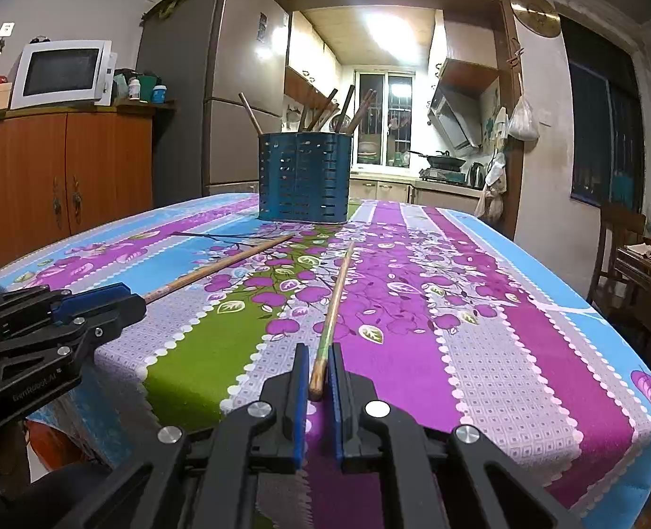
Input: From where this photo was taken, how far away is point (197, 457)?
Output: about 58mm
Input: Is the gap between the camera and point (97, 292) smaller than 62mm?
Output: no
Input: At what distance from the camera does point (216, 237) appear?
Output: about 348mm
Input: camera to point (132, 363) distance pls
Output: about 114mm
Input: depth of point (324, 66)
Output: about 2577mm
